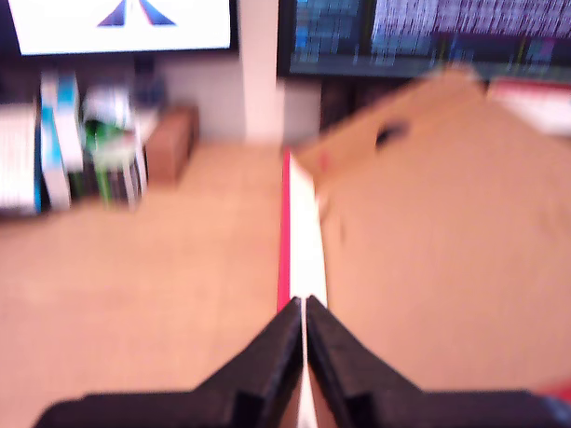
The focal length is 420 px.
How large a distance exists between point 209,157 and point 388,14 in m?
0.268

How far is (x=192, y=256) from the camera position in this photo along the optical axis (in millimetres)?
362

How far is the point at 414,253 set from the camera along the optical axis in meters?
0.290

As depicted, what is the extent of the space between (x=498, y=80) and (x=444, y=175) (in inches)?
6.94

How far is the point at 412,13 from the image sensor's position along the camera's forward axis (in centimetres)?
42.3

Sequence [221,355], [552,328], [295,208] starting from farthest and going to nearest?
[295,208] → [221,355] → [552,328]

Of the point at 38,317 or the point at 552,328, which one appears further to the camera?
the point at 38,317

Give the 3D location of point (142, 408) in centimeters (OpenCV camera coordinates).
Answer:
(-1.9, 2.6, 5.6)

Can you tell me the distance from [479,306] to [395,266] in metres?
0.070

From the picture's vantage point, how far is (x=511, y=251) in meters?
0.245

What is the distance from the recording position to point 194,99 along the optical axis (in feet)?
1.906

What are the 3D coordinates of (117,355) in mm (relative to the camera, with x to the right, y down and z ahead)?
(-107, 90, 271)

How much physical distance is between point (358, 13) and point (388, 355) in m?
0.341

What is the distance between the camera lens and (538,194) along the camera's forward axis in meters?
0.265

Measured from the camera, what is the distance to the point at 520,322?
0.688 ft

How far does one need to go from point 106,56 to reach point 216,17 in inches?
5.02

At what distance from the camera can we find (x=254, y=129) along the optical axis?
60.5cm

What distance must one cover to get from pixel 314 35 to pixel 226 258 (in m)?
0.250

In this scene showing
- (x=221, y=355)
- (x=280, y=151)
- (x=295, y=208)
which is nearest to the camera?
(x=221, y=355)

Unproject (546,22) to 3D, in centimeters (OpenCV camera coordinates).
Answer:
(25.7, -18.9, 41.4)

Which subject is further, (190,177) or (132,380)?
(190,177)

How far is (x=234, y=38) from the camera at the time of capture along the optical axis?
501mm

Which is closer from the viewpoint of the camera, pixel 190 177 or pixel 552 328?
pixel 552 328
